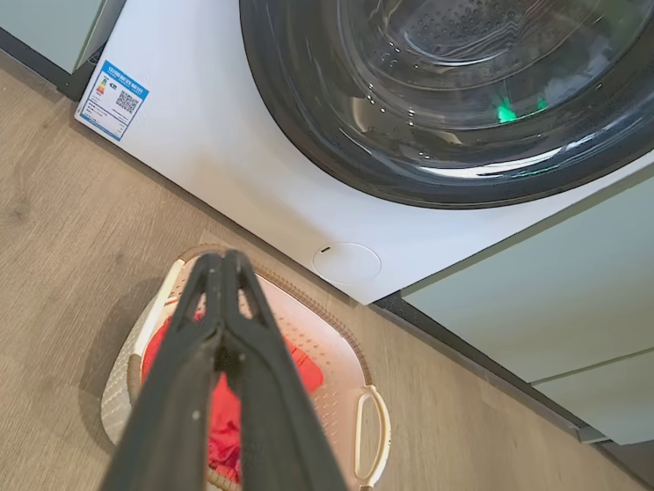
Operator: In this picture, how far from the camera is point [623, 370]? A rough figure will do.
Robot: 100 centimetres
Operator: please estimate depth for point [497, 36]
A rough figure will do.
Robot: 48 centimetres
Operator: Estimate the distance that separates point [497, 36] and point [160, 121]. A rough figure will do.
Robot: 42 centimetres
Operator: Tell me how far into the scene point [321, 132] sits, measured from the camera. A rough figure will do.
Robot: 52 centimetres
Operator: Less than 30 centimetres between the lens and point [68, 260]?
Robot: no
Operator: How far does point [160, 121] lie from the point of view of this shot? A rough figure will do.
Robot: 56 centimetres
